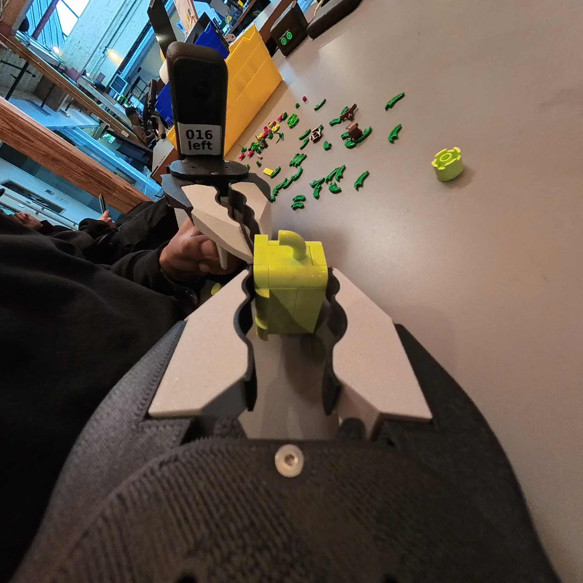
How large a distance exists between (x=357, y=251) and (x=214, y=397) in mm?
154

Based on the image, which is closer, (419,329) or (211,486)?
(211,486)

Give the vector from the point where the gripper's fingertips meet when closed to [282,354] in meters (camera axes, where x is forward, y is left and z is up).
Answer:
(0.038, 0.007, -0.064)

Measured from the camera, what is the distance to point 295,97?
44.2cm

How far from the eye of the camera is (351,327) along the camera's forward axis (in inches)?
3.54

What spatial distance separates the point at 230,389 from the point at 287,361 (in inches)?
4.74

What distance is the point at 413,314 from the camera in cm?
14.0

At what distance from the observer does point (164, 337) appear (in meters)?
0.085

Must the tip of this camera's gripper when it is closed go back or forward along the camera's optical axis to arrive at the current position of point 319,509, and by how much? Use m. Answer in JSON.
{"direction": "back", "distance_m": 0.109}

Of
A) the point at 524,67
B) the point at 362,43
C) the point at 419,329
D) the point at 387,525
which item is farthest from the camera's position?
the point at 362,43

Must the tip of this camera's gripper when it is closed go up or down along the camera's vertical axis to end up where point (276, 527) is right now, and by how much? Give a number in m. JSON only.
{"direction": "down", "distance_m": 0.054}

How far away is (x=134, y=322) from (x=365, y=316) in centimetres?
23.9

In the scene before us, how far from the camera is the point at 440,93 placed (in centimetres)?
20.7

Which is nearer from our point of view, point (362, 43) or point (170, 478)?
point (170, 478)

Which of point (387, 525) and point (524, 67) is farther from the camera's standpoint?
point (524, 67)

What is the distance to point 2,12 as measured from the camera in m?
3.467

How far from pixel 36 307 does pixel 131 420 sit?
9.09 inches

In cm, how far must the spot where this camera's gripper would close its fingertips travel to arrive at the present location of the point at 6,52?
708.6

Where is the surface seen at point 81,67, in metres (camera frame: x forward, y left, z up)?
(4.700, 4.040, 4.303)

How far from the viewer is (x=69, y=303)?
0.748 feet

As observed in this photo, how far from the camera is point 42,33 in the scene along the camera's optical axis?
427.9 centimetres

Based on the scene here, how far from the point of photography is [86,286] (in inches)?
9.90

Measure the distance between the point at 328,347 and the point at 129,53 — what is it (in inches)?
286.86

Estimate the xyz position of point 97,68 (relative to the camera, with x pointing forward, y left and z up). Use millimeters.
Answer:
(4792, 3793, 4364)

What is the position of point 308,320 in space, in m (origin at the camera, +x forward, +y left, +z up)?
(0.155, -0.011, -0.019)

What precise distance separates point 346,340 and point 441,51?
31.1cm

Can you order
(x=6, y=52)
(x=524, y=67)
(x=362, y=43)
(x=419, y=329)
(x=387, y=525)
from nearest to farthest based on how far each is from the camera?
(x=387, y=525), (x=419, y=329), (x=524, y=67), (x=362, y=43), (x=6, y=52)
